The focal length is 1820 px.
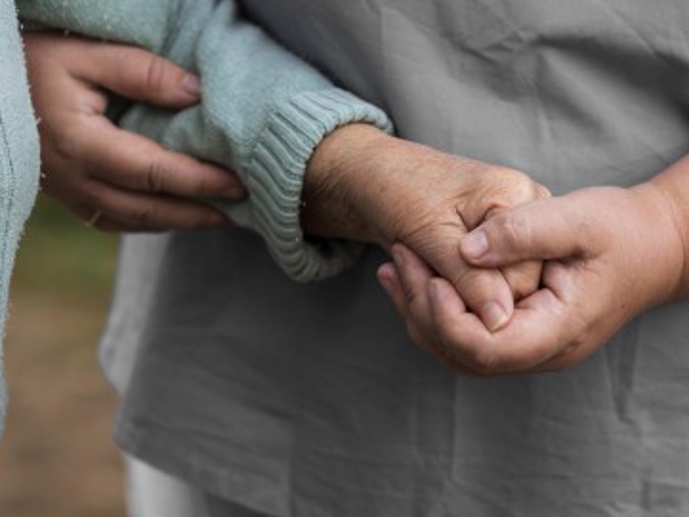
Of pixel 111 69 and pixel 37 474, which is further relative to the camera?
pixel 37 474

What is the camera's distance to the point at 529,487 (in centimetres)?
148

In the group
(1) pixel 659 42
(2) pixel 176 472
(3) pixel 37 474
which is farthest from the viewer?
(3) pixel 37 474

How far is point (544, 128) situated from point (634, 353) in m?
0.20

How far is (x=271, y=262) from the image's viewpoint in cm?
154

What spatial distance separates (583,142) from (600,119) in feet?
0.07

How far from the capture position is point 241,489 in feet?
5.17

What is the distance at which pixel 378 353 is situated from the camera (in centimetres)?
150

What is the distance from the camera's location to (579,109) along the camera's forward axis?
138 centimetres

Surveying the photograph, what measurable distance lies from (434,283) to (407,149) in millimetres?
117

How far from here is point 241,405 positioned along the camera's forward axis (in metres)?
1.57

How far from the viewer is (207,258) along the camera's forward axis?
159 centimetres

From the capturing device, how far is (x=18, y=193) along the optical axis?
1.21m

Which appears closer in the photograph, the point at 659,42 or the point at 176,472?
the point at 659,42

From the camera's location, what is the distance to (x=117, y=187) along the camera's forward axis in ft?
4.98

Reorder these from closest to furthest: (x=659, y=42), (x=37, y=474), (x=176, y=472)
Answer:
1. (x=659, y=42)
2. (x=176, y=472)
3. (x=37, y=474)

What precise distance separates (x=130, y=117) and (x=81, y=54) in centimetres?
8

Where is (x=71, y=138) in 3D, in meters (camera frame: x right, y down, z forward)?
(-0.22, -0.10, 1.50)

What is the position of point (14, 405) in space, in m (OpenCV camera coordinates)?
(-0.72, 0.32, 3.96)

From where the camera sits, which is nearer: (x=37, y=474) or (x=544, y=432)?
(x=544, y=432)

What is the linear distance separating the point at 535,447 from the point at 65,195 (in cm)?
46

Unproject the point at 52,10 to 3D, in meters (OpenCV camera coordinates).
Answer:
(-0.23, -0.19, 1.43)

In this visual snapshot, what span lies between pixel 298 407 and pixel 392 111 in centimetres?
28
